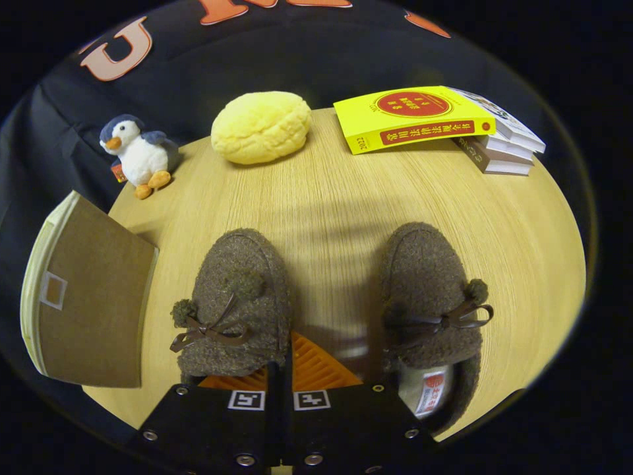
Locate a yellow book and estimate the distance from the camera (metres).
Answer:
(413, 115), 0.258 metres

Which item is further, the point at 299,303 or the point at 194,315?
the point at 299,303

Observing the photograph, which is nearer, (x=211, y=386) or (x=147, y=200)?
(x=211, y=386)

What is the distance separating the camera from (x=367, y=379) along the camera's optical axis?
0.500ft

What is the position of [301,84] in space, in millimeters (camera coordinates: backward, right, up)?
(-408, -15, 438)

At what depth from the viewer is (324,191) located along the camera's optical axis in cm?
27.6

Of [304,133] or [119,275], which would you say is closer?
[119,275]

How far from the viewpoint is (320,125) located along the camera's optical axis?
0.375 metres

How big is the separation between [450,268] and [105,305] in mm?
350

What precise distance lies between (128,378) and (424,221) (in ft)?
1.436

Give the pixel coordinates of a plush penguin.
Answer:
(140, 153)

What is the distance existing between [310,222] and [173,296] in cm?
20.8

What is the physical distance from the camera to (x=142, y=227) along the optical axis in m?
0.311

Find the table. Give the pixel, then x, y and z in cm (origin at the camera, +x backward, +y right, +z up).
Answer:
(341,198), at (-26.6, 3.2, 5.6)

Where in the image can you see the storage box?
[87, 297]

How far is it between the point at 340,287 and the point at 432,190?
18.9 centimetres

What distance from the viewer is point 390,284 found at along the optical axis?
0.144 metres

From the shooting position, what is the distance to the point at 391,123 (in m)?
0.266

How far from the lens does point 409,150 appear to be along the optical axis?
0.301 m

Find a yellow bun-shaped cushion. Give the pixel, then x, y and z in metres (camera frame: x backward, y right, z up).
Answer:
(260, 126), at (-0.256, -0.070, 0.176)

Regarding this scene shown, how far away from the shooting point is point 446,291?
122mm

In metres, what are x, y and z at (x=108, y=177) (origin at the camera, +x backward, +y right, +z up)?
(-0.526, -0.804, 0.295)
